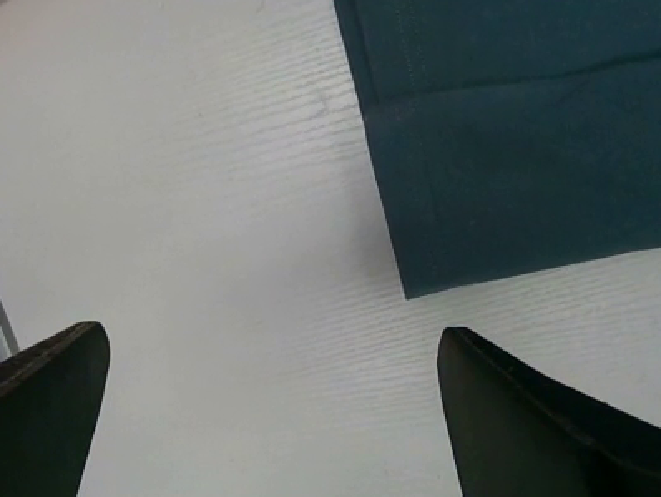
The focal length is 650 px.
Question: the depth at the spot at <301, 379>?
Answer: 31.9 centimeters.

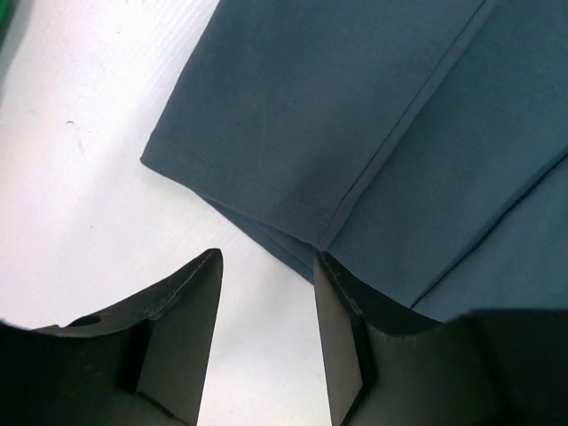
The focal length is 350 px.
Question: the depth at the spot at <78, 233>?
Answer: 25.5 centimeters.

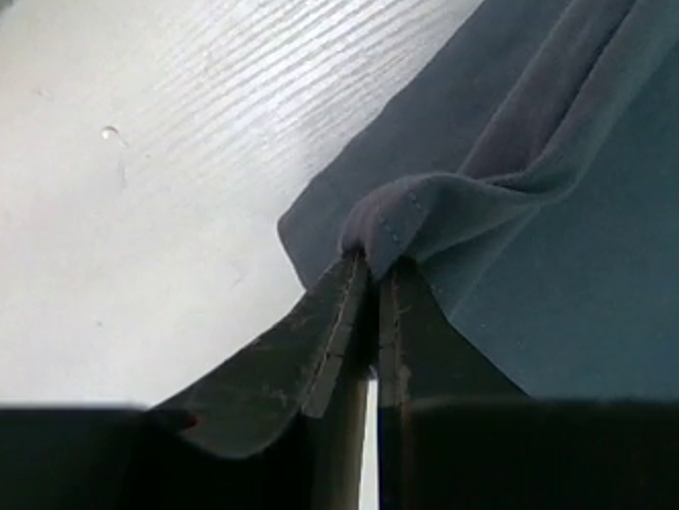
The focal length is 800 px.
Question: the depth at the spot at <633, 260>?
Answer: 26.6 centimeters.

